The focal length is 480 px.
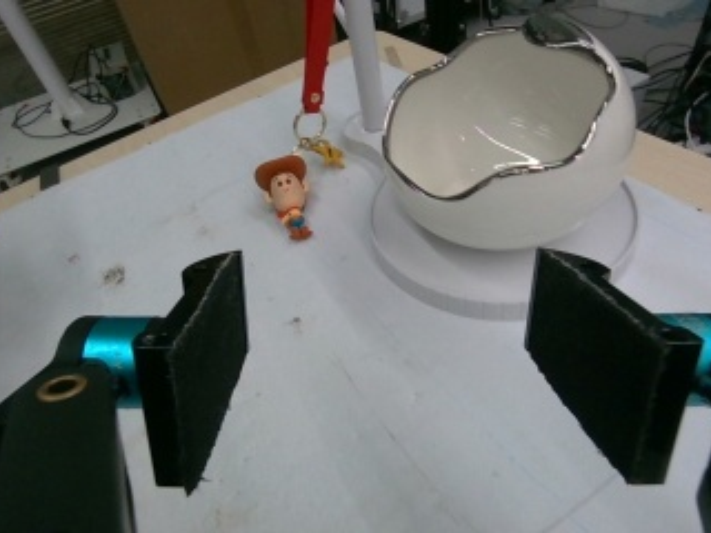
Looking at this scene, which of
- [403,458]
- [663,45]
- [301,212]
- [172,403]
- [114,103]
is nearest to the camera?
[172,403]

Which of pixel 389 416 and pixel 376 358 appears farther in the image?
pixel 376 358

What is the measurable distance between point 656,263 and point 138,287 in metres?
0.33

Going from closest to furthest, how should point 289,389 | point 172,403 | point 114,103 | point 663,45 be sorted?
1. point 172,403
2. point 289,389
3. point 663,45
4. point 114,103

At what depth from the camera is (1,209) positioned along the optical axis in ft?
1.57

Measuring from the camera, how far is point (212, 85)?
1.84m

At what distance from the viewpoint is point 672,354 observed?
0.225ft

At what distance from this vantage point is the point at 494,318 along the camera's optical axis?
0.894 ft

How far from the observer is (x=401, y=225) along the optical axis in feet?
1.04

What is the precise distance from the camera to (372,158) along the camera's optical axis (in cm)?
39.5

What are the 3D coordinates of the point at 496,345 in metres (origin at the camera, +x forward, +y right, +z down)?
(0.262, 0.075, 0.042)

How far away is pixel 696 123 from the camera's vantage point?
4.429 feet

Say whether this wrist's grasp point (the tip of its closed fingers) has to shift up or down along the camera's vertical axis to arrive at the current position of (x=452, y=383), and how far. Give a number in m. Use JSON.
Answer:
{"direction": "down", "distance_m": 0.054}

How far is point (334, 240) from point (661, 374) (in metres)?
0.28

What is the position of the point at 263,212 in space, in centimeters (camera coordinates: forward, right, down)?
(37.7, -7.3, -4.3)

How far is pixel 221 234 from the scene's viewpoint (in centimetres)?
36.6

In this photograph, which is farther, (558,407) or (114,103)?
(114,103)

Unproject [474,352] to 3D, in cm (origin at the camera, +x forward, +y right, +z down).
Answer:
(26.1, 6.3, 4.6)

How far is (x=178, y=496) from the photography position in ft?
0.76

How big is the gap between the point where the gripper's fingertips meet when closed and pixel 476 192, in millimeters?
135

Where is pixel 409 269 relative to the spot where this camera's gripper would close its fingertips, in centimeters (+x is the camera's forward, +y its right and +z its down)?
(17.8, 2.8, -0.4)

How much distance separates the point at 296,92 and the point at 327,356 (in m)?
0.34

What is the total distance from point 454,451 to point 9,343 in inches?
11.87

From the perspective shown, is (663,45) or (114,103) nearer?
(663,45)

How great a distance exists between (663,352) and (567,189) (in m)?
0.17

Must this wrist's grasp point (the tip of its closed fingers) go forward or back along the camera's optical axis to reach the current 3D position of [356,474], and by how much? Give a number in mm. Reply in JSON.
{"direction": "forward", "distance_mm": 113}

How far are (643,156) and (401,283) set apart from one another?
229mm
